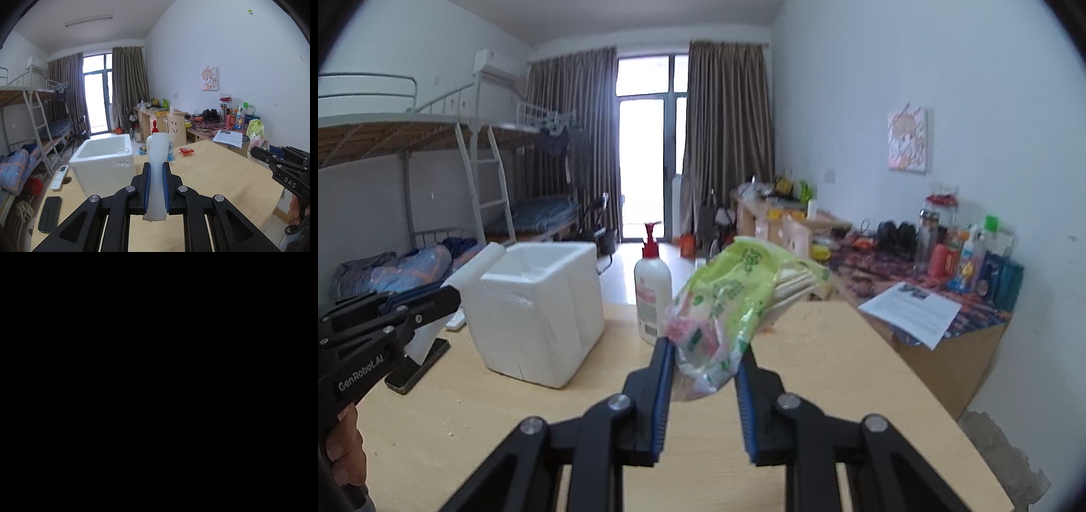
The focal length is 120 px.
The wooden table at (213, 174) from the white foam strip at (157, 174), distance (cm)?
38.0 centimeters

the depth at the white remote at (59, 177) (cm)?
36.4 centimeters

The white remote at (59, 177) is how far from the red packet at (186, 151) (cm)?
60.6 centimeters

Of the red packet at (186, 151) and the wooden table at (213, 174), which one is farther from the camera?
the red packet

From the camera, how far is pixel (109, 149) (cm)?
39.0 centimeters

What's the range from the camera to the white foam strip at (157, 174) (cm)?
11.8 centimeters

